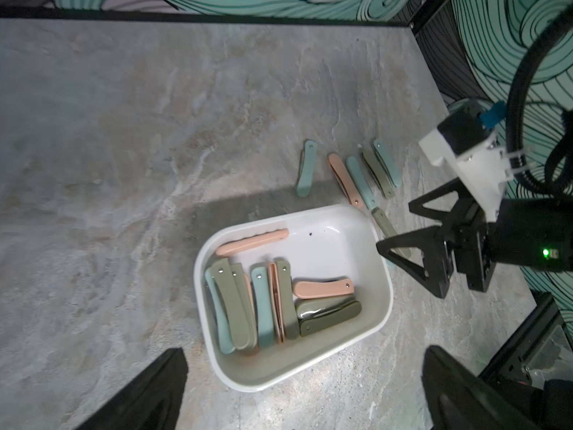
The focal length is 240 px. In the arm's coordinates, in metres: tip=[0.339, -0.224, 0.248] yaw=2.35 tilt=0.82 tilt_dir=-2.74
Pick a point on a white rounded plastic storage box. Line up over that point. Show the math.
White rounded plastic storage box: at (329, 246)
Spot straight below the gripper: (236, 316)
Gap right in the picture ≈ 0.142 m
Gap up in the picture ≈ 0.092 m
Picture right, in the arm's axes = (cos(yaw), sin(yaw)) = (cos(2.35), sin(2.35)) = (-0.703, 0.711)
Picture up, in the arm's axes = (-sin(yaw), cos(yaw)) = (-0.711, -0.703)
Move = gap right * picture right + gap up * picture up = 0.142 * (-0.703, 0.711) + 0.092 * (-0.711, -0.703) = (-0.165, 0.036) m
New position = tip + move = (0.339, -0.224) + (-0.165, 0.036) = (0.174, -0.188) m
Distance to move = sqrt((-0.165)^2 + 0.036^2) = 0.169 m
Lined up to begin with (within 0.02 m)? 0.169 >= 0.02, so no
